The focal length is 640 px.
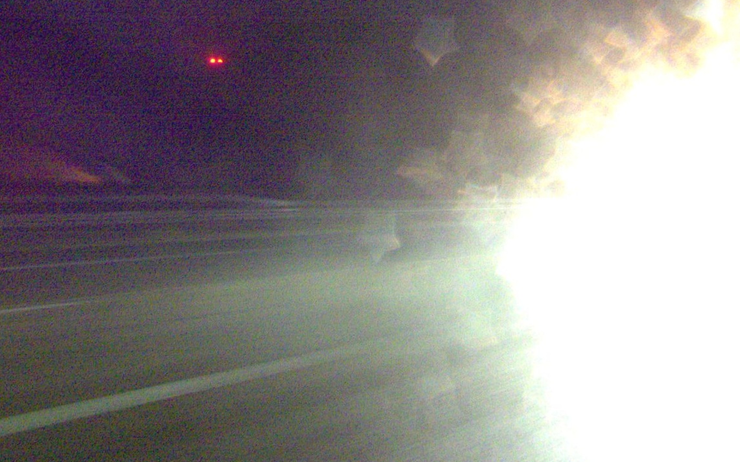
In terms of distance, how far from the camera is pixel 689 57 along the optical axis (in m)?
59.4

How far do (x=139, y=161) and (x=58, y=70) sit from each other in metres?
4.16

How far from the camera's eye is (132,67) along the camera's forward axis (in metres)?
24.5

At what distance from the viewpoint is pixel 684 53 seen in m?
59.2

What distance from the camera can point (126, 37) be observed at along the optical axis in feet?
69.1

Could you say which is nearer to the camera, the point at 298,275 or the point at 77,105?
the point at 298,275

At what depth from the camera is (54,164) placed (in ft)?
64.9

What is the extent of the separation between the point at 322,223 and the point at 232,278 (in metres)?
11.0

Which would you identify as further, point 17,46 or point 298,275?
point 17,46

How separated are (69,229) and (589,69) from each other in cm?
3566

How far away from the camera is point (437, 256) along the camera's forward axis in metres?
13.3

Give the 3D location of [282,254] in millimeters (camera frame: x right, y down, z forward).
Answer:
(-1836, 471, 13341)

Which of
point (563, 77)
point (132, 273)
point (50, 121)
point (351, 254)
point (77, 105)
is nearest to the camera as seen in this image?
point (132, 273)

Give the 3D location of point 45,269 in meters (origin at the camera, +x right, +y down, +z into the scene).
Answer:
(-5.41, 0.63, 10.36)

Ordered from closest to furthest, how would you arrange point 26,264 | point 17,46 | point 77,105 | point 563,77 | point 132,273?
1. point 132,273
2. point 26,264
3. point 17,46
4. point 77,105
5. point 563,77

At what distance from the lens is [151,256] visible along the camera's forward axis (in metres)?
12.5

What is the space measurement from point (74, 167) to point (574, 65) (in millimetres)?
32444

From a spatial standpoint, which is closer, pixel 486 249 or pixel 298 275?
pixel 298 275

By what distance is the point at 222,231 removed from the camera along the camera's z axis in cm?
1756

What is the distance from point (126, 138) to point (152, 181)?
1.84 m

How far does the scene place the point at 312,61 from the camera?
31.1 metres

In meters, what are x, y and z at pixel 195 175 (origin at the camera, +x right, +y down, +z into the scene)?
(-6.48, -1.94, 23.28)

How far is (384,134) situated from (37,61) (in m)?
16.4
